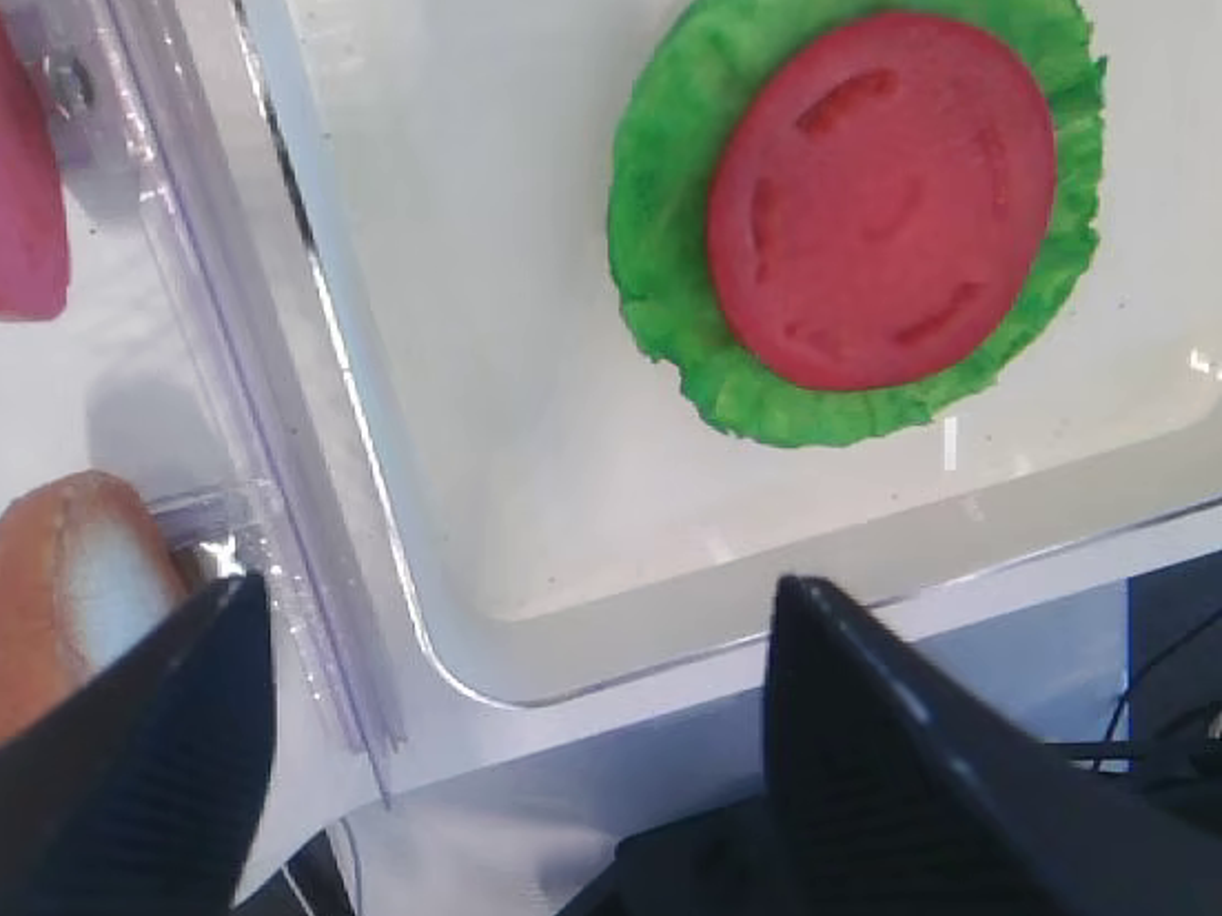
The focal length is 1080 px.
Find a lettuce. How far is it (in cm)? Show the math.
Position in the image: (670, 174)
Edges: (614, 173), (1099, 186)
Size in the image = √((1099 − 614)² + (186 − 173)²) = 485 px
Actual size ≈ 11.5 cm
Distance from the camera = focal length × actual size / size in the image = 1080 × 11.5 / 485 = 25.6 cm
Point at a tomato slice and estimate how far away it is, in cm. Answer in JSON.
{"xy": [881, 194], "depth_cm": 24.0}
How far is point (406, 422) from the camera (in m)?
0.270
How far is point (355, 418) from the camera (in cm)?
26.7
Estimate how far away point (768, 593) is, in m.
0.298
